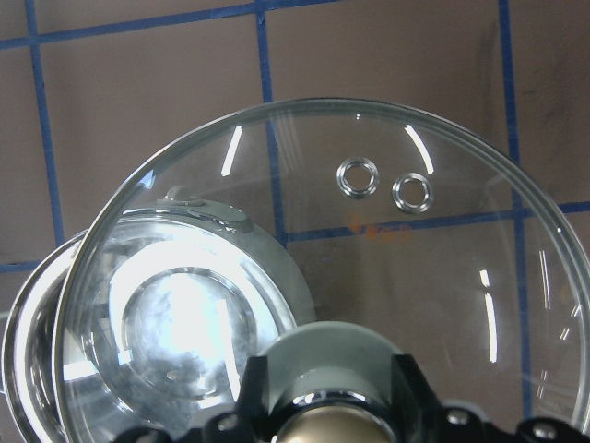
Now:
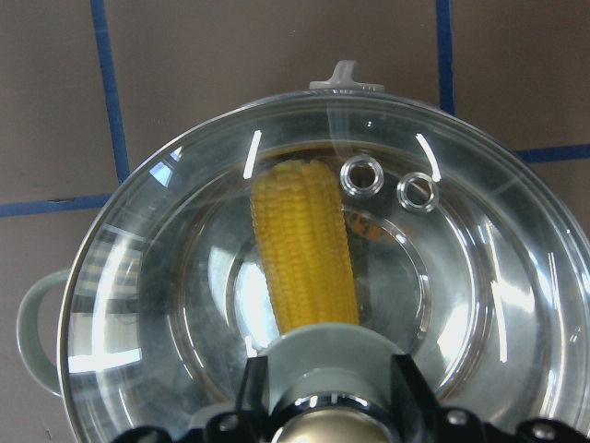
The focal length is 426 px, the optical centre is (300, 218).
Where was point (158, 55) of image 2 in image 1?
[84, 166]
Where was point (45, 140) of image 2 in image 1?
[7, 222]
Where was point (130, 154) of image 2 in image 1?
[65, 232]
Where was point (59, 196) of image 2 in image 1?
[15, 260]
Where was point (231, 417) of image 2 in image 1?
on the gripper
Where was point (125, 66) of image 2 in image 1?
[63, 173]
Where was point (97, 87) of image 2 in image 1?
[43, 187]
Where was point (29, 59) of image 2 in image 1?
out of view
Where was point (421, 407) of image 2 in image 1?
on the gripper
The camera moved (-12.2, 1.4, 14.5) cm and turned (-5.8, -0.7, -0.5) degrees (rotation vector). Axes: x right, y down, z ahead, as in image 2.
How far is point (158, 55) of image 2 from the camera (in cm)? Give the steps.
In image 1: (84, 166)
Lens distortion: small
Without the rotation = (84, 166) rotated by (5.8, 0.7, 0.5) degrees = (87, 120)
Shift in x = 87 - 158 = -71 px
Pixels from centre = 87 - 300 = -213 px
Depth = (focal length * move right - pixels from centre * move ahead) / shift = (426 * (-12.2) - (-213) * 14.5) / (-71) = (-5197.2 - (-3088.5)) / (-71) = -2108.7 / (-71) = 29.7 cm
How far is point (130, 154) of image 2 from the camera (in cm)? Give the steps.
In image 1: (65, 232)
Lens distortion: small
Without the rotation = (65, 232) rotated by (5.8, 0.7, 0.5) degrees = (71, 187)
Shift in x = 71 - 130 = -59 px
Pixels from centre = 71 - 300 = -229 px
Depth = (focal length * move right - pixels from centre * move ahead) / shift = (426 * (-12.2) - (-229) * 14.5) / (-59) = (-5197.2 - (-3320.5)) / (-59) = -1876.7 / (-59) = 31.8 cm
